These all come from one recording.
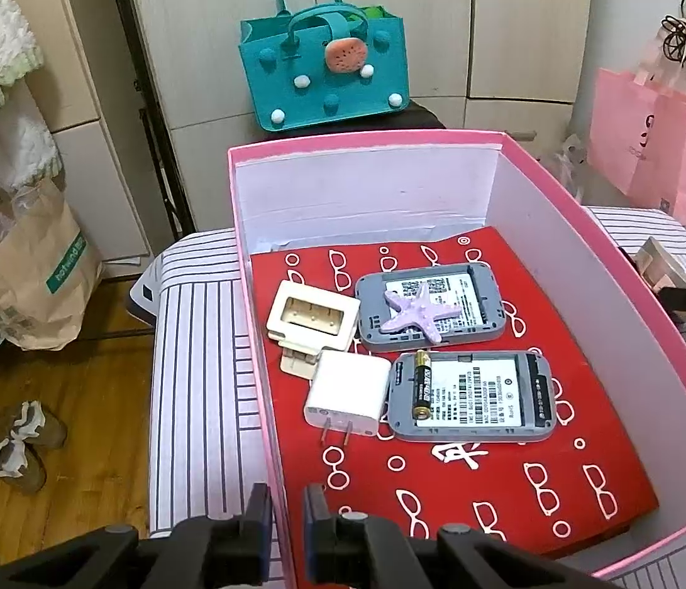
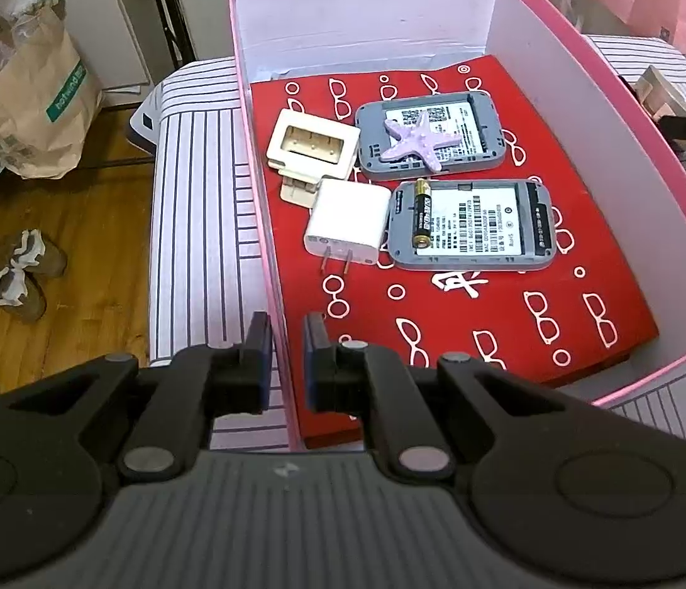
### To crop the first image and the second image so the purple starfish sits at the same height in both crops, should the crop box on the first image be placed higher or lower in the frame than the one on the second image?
lower

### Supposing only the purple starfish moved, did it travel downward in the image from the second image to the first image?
yes

